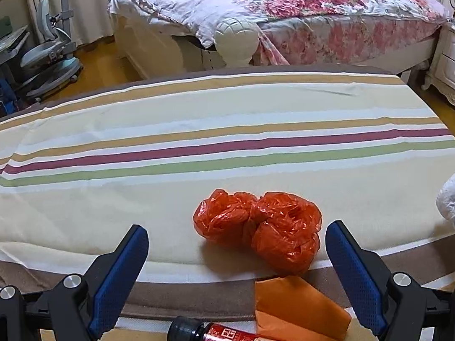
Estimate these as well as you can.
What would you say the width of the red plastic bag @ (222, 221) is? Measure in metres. 0.033 metres
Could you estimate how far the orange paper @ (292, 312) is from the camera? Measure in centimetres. 11.9 centimetres
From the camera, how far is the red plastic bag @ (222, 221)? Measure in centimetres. 13.5 centimetres
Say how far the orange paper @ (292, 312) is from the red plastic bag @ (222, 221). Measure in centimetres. 6.4 centimetres
